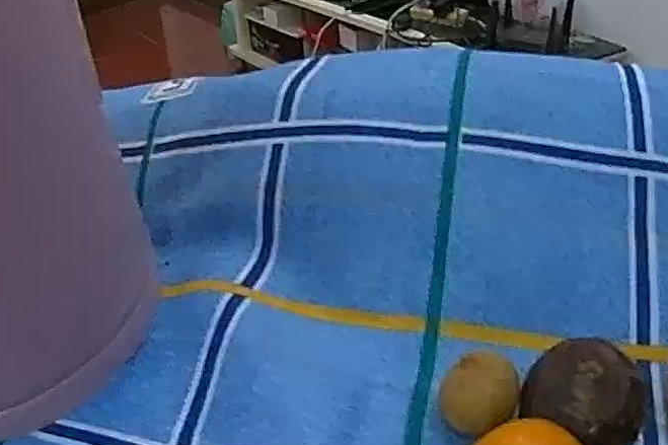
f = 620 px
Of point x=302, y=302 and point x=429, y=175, point x=302, y=302 is lower.
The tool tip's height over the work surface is 47 mm.
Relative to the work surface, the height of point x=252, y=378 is 0 mm.
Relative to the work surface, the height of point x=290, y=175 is 24 mm.
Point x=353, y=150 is 33 mm above the work surface.
